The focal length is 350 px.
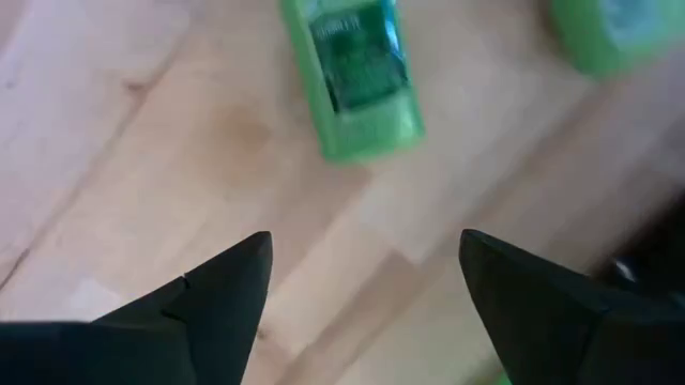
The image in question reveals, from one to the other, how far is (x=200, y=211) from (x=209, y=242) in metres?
0.014

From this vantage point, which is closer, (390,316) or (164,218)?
(164,218)

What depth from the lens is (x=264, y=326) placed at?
0.540 ft

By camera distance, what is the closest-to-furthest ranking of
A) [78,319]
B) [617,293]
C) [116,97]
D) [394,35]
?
[617,293] < [394,35] < [116,97] < [78,319]

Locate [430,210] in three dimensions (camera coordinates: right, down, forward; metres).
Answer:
(0.039, 0.008, 0.153)

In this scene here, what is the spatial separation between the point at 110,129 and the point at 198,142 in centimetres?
3.3

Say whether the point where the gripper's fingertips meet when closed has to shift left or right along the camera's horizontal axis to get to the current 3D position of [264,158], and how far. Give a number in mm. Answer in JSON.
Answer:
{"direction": "left", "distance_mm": 41}

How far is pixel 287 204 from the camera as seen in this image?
0.483ft

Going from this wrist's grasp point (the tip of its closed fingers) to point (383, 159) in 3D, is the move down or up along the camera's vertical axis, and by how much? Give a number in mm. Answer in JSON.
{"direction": "up", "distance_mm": 32}

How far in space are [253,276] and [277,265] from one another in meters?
0.067

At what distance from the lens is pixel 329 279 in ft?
0.524

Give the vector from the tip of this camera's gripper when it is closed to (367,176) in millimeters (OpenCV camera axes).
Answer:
(0, -25, 37)

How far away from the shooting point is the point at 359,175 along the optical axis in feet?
0.477

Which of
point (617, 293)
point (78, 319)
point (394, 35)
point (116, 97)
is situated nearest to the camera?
point (617, 293)

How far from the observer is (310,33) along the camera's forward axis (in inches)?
4.07

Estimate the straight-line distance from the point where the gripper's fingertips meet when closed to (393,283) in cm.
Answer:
6.1

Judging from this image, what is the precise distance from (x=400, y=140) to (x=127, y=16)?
10.5 cm

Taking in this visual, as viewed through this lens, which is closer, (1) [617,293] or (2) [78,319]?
(1) [617,293]

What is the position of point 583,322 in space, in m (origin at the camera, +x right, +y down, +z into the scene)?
(0.043, 0.023, 0.061)

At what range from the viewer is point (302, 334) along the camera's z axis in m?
0.168

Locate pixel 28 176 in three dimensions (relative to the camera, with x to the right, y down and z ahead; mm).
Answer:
(-123, -6, 136)

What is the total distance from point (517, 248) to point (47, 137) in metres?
0.167

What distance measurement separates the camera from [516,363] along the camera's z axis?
0.264 feet

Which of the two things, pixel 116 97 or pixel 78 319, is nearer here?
pixel 116 97

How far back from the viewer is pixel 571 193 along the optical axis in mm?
156

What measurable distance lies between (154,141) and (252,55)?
0.051 meters

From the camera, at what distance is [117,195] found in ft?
0.461
